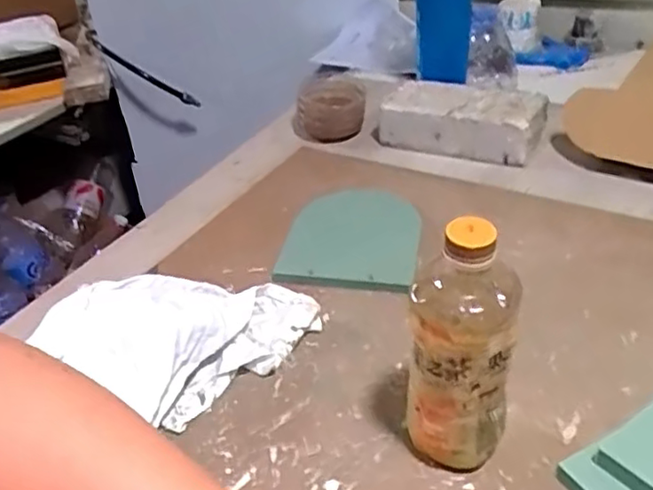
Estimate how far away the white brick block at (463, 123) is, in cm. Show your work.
Edge pixels: (380, 110), (542, 131)
True span ≈ 22.3 cm
Apparent span = √((542 - 380)² + (131 - 110)²) = 163 px
Focal length ≈ 650 px
Distance from the camera = focal length × true span / apparent span = 650 × 22.3 / 163 = 88.9 cm
